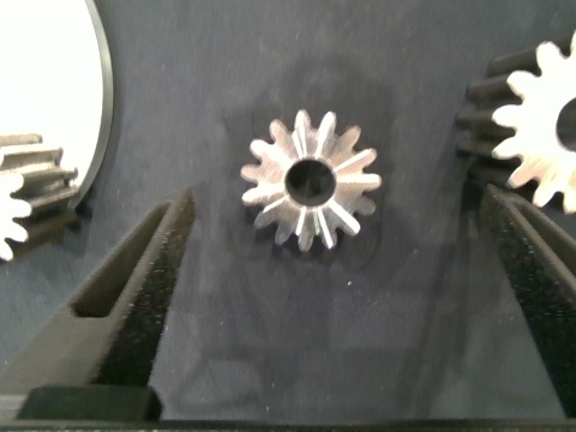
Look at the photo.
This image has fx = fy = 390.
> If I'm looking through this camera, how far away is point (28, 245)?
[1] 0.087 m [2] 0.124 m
2
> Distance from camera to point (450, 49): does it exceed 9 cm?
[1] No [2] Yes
2
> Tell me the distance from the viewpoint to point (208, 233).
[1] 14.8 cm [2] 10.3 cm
1
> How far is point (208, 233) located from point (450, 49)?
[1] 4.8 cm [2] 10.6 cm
2
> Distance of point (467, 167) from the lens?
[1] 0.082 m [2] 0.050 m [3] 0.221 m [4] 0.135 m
4
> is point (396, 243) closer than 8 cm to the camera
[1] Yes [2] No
2
